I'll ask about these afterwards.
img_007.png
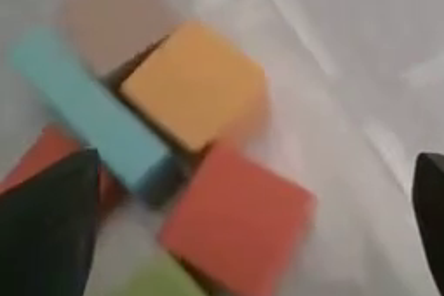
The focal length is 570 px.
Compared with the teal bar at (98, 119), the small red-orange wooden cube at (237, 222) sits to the right in the photo.
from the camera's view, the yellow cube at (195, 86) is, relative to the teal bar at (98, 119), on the right.
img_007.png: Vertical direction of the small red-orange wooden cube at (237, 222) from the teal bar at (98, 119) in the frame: down
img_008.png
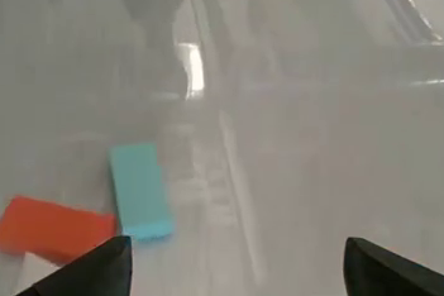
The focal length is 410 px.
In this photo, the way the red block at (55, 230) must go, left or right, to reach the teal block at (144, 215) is right.
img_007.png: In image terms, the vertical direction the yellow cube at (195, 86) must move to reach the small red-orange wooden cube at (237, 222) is down.
